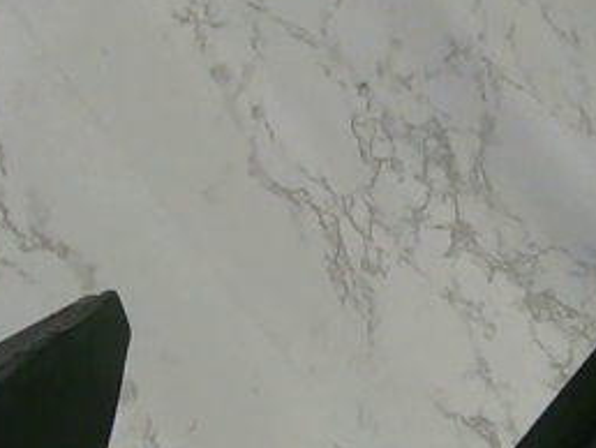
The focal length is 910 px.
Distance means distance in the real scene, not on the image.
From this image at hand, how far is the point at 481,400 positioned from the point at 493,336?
0.04 meters

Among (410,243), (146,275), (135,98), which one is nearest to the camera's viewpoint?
(146,275)

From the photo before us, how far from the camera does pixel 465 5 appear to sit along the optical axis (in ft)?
2.13

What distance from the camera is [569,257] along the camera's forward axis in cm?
60.4

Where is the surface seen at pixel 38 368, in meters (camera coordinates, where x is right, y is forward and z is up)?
(-0.032, 0.116, -0.018)

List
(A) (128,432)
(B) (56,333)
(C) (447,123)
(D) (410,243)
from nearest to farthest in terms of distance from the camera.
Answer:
(B) (56,333)
(A) (128,432)
(D) (410,243)
(C) (447,123)

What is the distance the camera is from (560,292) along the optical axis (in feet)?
1.93

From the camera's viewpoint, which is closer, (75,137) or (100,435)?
(100,435)

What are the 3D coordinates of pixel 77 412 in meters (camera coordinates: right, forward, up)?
(-0.030, 0.130, -0.026)

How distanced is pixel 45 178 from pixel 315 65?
0.19 metres

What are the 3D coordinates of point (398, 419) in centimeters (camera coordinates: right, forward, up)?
(5.7, 50.6, -10.9)

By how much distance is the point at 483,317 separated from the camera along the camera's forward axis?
55.5 cm

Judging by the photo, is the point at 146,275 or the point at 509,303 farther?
the point at 509,303

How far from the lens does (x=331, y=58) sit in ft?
1.90

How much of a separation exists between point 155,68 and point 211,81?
33mm

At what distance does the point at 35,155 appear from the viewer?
47.3 cm

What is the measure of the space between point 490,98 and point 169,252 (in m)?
0.27

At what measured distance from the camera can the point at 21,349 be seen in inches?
4.59

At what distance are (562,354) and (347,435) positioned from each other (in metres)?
0.17

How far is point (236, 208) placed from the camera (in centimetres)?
51.0

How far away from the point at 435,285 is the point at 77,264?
0.21 m

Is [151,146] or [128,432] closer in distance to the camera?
[128,432]

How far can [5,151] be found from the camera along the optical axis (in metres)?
0.47
